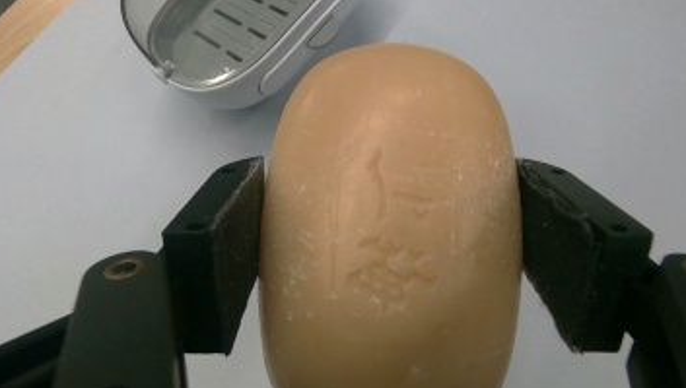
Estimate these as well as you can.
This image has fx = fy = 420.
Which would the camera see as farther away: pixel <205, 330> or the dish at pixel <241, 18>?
the dish at pixel <241, 18>

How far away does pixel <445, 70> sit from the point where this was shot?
98 mm

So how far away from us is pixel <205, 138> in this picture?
247 mm

